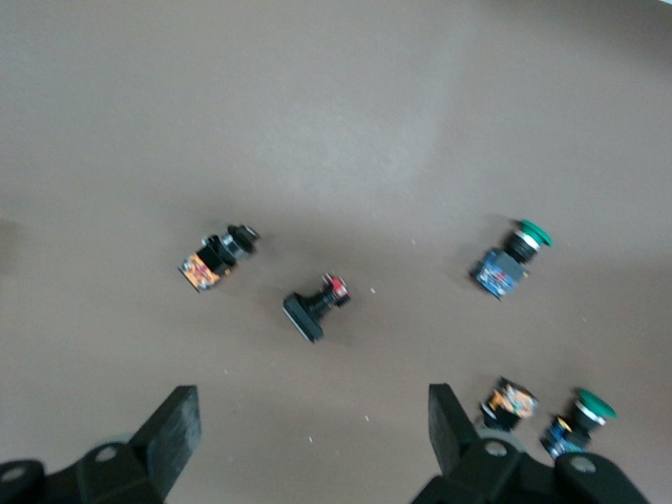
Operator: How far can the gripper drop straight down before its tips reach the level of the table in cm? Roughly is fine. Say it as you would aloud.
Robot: twenty-six centimetres
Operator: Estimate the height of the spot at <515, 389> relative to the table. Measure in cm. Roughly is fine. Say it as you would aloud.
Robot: two centimetres
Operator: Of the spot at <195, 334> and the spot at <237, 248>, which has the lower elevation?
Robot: the spot at <195, 334>
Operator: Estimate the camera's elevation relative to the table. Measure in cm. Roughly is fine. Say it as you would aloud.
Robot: forty-two centimetres
